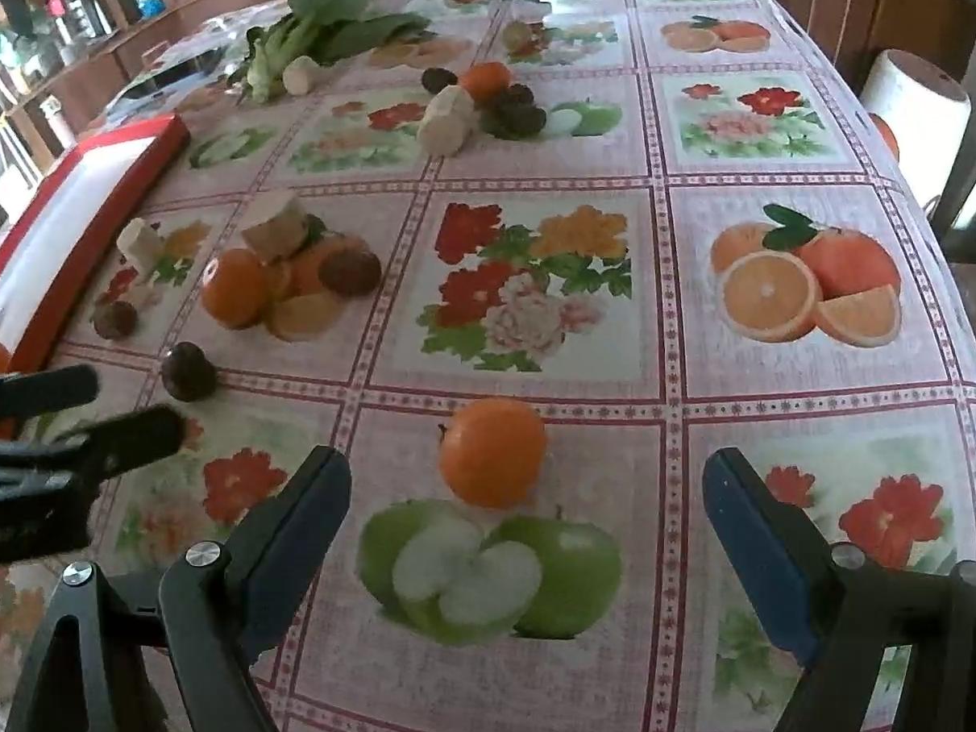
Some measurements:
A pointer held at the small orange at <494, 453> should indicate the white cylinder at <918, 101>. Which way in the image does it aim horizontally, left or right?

Right.

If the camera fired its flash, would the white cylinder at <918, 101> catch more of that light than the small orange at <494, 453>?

No.

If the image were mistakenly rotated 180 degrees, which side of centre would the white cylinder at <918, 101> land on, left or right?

Left.

